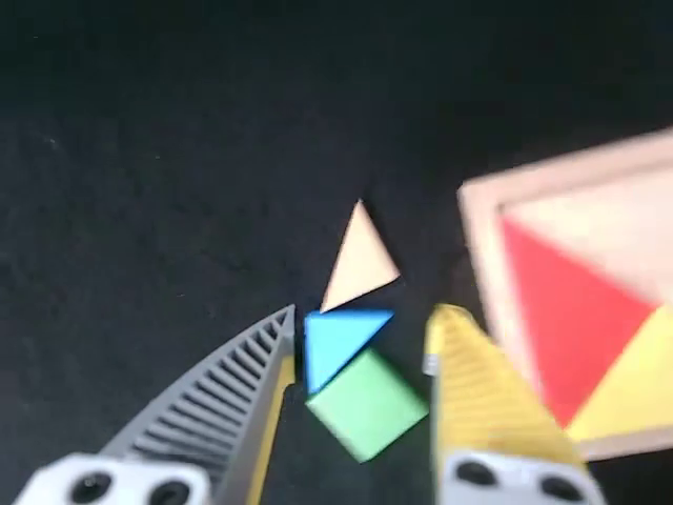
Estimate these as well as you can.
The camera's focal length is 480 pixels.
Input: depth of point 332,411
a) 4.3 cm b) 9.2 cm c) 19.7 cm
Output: c) 19.7 cm
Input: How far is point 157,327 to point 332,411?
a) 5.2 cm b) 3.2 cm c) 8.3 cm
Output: c) 8.3 cm
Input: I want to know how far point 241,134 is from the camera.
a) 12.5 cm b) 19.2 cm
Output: b) 19.2 cm
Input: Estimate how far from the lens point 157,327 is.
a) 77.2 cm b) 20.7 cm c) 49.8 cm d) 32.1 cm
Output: b) 20.7 cm
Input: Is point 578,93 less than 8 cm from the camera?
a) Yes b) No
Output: b) No
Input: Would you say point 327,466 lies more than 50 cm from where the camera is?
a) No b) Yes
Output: a) No
